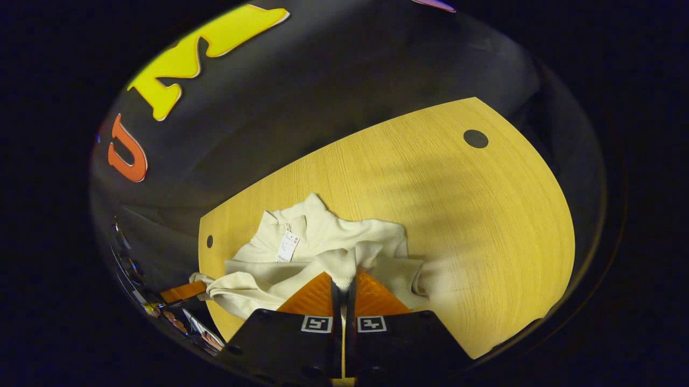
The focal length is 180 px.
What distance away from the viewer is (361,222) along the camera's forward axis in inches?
11.01

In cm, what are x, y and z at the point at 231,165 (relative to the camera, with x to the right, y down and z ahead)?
(-28.4, -9.2, 35.1)

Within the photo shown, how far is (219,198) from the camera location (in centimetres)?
46.2

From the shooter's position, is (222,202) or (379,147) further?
(222,202)

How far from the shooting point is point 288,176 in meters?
0.42

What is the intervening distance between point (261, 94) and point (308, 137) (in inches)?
6.44

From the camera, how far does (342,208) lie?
0.32 metres

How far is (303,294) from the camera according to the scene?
9.5 centimetres

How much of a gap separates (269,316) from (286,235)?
281mm

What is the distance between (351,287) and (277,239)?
270 mm

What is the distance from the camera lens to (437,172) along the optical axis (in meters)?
0.28

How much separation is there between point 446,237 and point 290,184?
360mm

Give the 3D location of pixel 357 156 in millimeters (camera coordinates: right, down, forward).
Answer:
(25, -104, 366)

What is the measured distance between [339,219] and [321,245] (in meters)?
0.06

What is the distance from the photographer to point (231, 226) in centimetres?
44.4

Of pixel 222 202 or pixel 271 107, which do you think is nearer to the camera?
pixel 271 107

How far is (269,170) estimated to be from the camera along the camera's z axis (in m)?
0.43

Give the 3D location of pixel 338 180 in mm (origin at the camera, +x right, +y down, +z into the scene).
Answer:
(-16, -42, 357)

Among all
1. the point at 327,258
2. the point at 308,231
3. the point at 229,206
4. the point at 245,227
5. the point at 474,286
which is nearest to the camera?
the point at 327,258

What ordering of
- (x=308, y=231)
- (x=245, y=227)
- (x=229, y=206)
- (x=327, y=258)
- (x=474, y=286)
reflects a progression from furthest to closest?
1. (x=229, y=206)
2. (x=245, y=227)
3. (x=308, y=231)
4. (x=474, y=286)
5. (x=327, y=258)

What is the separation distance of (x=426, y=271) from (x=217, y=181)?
0.54 metres

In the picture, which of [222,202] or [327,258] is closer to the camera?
[327,258]

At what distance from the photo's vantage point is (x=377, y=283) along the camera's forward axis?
0.11 metres
